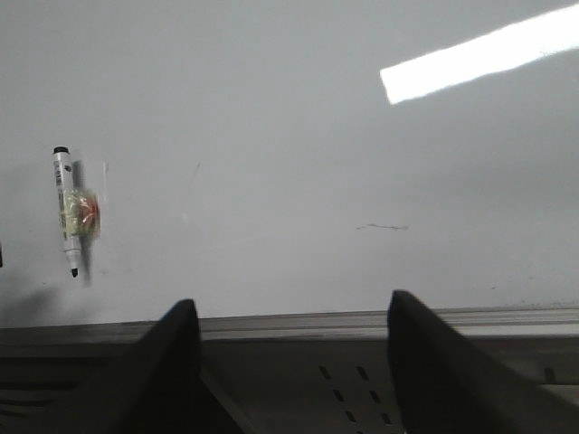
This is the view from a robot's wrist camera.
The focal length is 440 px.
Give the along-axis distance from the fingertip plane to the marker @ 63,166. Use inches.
about 13.2 in

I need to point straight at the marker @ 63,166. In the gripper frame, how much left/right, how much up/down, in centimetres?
22.4 cm left, then 4.7 cm down

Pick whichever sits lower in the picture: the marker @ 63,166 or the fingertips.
the fingertips

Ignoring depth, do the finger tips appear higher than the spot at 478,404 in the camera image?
yes

